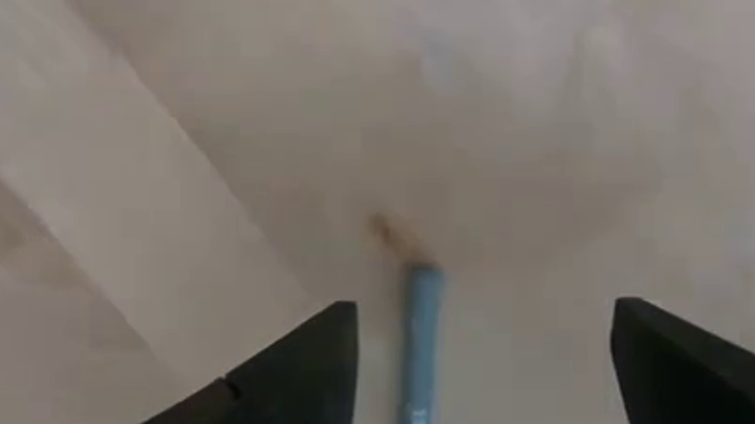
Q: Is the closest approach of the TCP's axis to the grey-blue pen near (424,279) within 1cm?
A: nope
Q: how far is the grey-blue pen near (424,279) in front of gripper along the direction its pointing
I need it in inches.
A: It's 2.1in.
